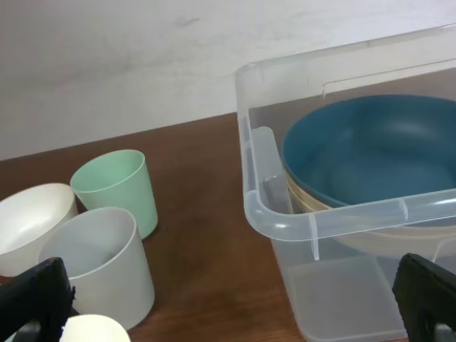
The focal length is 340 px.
Which sideways direction, as seen in the image, moves the gripper away from the container located at (342, 247)? -> left
Toward the container located at (342, 247): must the white bowl located at (5, 237) shift left or right in the frame? -> right
With the white bowl located at (5, 237) as the destination, does the container located at (342, 247) travel closer to the camera or farther from the camera? -> farther
